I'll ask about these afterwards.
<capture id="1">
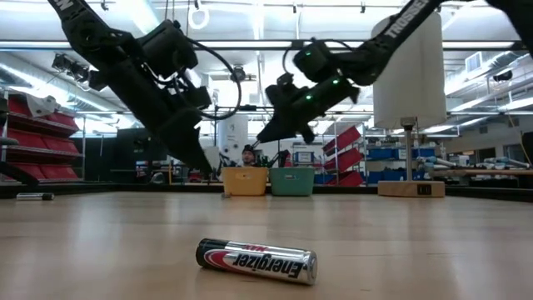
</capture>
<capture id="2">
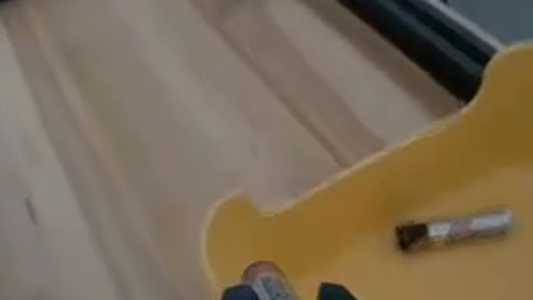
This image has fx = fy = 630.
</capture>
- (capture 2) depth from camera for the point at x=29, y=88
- 368 millimeters
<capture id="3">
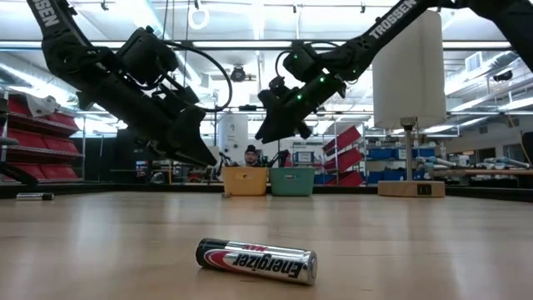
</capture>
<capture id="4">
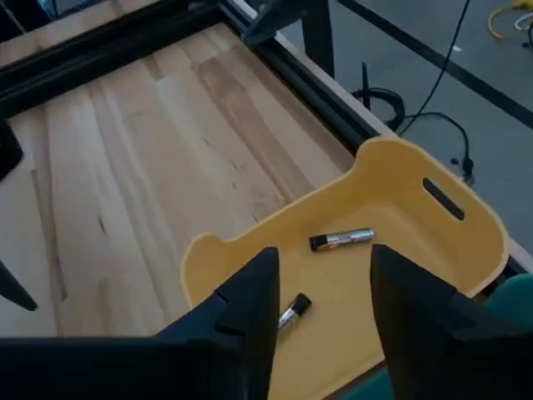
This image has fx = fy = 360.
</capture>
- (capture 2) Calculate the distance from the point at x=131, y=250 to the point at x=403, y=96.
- 148 millimeters
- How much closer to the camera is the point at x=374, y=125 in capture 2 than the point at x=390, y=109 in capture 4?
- 1181 millimeters
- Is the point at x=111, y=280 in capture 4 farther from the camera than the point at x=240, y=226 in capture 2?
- Yep
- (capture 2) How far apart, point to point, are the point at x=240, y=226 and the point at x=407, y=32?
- 159 millimeters
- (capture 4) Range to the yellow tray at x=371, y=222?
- 245 millimeters
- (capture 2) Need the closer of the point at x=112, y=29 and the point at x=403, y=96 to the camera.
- The point at x=403, y=96
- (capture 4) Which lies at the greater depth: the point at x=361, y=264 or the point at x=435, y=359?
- The point at x=361, y=264
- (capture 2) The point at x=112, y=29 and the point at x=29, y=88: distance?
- 63 millimeters
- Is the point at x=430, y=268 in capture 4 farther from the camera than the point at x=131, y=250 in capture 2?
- Nope
